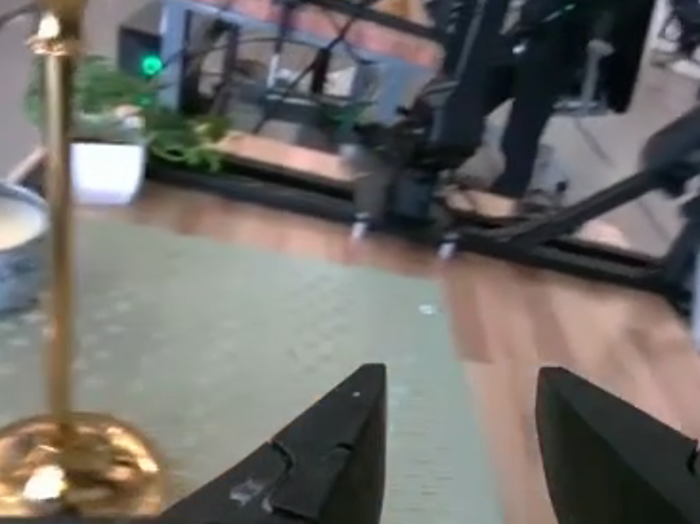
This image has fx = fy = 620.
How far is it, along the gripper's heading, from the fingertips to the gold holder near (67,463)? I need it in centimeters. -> 6.9 cm
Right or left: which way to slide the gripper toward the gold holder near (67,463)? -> Left
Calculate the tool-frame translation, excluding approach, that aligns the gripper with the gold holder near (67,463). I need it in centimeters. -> Left by 11.9 cm / down by 6.1 cm
